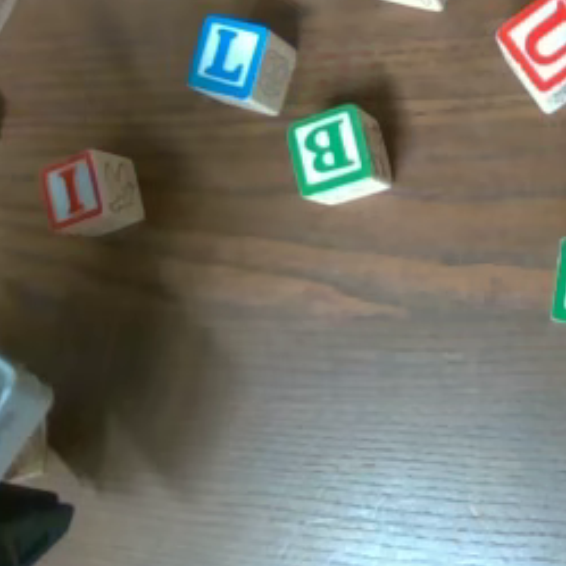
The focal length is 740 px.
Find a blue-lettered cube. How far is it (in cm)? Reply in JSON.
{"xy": [242, 71], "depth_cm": 29.6}
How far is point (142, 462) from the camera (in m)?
0.35
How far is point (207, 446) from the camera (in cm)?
33.7
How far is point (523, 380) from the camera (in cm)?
29.3
